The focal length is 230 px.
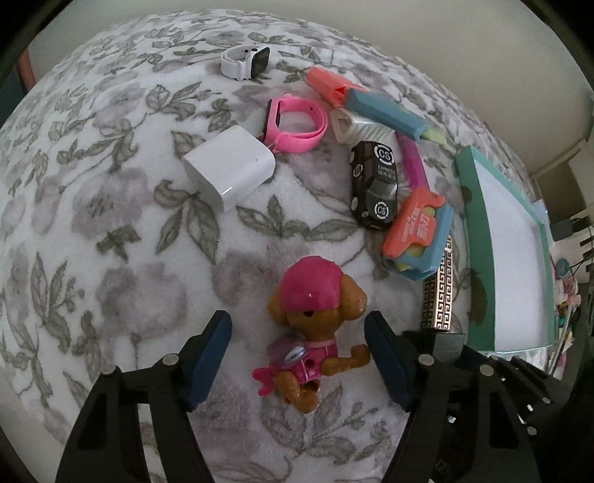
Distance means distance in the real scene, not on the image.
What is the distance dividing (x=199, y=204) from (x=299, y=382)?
0.118 metres

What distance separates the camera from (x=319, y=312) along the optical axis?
0.099m

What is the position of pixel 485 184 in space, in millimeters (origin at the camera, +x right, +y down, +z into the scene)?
(263, -99, 224)

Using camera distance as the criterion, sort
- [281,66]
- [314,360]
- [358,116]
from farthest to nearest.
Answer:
[281,66]
[358,116]
[314,360]

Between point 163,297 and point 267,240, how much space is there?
0.071 m

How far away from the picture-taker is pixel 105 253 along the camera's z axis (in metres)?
0.109

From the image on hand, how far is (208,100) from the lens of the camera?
15.7cm

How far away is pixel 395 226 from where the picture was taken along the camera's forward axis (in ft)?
0.478

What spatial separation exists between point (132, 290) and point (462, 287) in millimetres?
256

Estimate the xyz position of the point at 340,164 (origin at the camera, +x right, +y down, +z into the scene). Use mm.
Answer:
(34, -71, 166)

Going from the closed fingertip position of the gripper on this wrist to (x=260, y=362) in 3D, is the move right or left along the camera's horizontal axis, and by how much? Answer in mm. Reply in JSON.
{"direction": "left", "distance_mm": 20}

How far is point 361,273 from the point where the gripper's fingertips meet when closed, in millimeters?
51

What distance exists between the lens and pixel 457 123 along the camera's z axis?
0.852 feet

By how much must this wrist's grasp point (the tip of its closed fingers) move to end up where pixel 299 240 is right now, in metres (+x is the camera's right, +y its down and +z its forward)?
(0.002, -0.044, 0.011)

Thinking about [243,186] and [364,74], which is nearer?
[243,186]

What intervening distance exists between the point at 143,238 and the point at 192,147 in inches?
2.96

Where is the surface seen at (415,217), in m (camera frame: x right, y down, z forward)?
(0.083, -0.027, 0.143)

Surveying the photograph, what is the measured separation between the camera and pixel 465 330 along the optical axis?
0.157 meters

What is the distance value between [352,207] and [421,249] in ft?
0.185

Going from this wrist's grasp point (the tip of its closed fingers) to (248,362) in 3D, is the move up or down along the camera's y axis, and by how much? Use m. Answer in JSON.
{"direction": "down", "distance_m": 0.025}

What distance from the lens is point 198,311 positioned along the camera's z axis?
4.58 inches

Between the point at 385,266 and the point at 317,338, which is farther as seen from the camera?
the point at 385,266

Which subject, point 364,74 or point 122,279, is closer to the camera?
point 122,279

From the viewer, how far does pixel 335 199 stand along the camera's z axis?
6.15 inches

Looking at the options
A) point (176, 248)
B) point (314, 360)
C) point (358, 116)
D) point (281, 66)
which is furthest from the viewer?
point (281, 66)

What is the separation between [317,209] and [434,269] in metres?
0.088

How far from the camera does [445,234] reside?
0.137 metres
